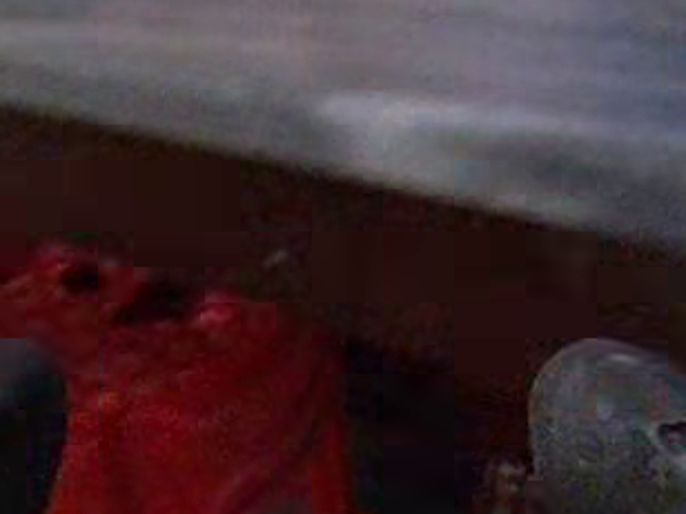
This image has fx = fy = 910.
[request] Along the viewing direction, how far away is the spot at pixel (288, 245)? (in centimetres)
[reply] 25.1 centimetres.
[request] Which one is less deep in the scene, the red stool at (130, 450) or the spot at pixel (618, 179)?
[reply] The spot at pixel (618, 179).
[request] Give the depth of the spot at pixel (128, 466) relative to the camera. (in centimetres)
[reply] 49.1 centimetres.
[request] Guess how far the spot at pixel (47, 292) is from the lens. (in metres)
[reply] 0.575 metres.
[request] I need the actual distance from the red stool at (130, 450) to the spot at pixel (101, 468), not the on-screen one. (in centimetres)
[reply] 2.2 centimetres.
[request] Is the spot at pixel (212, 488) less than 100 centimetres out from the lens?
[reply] Yes.
